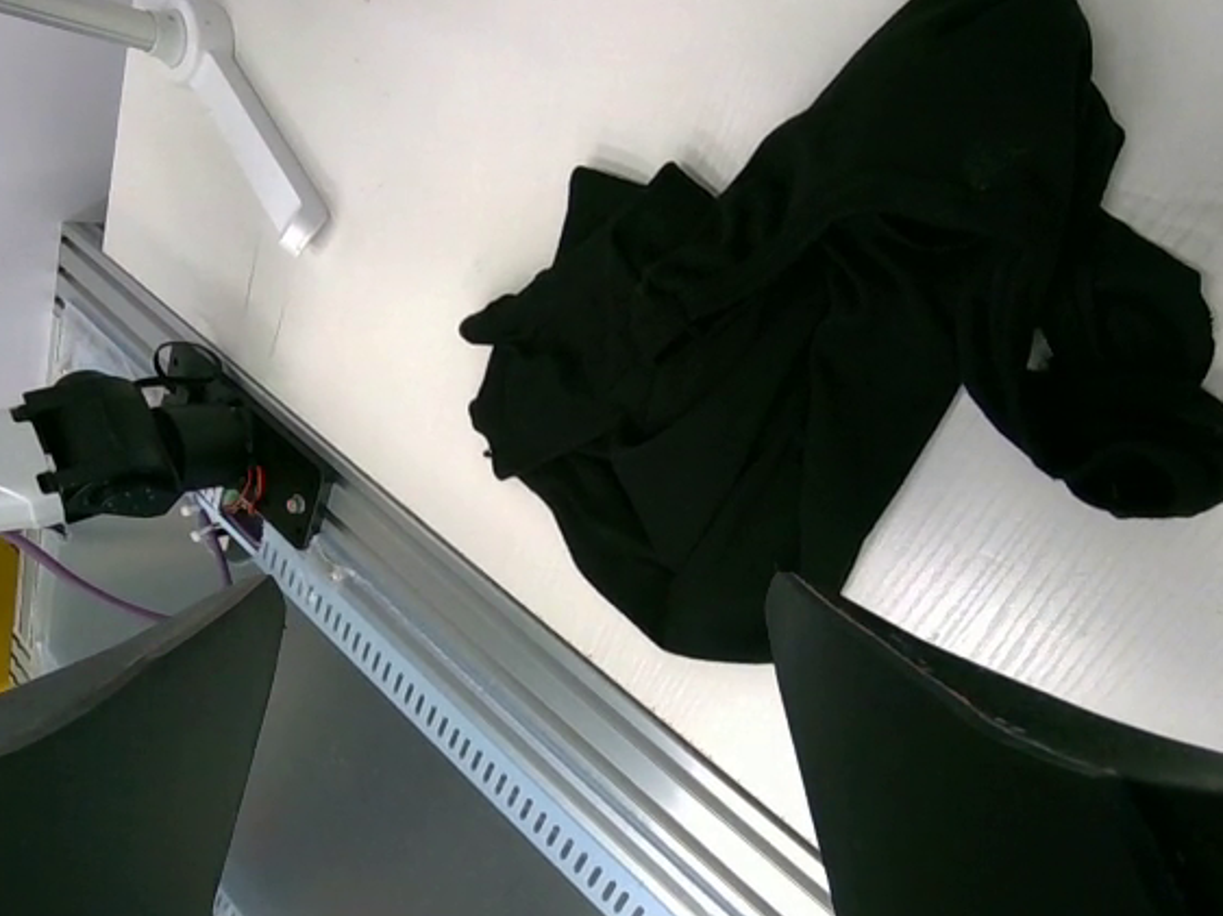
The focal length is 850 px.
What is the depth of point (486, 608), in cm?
50.8
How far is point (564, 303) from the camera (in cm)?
41.5
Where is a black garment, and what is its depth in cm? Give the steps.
Location: (810, 353)
Opposite edges: (524, 482), (1119, 220)
Apparent size = sqrt((1119 - 524)^2 + (482 - 220)^2) = 650 px
Physical size ≈ 28.0 cm
Depth = focal length * physical size / apparent size = 850 * 28.0 / 650 = 36.6 cm
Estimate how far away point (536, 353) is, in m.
0.43
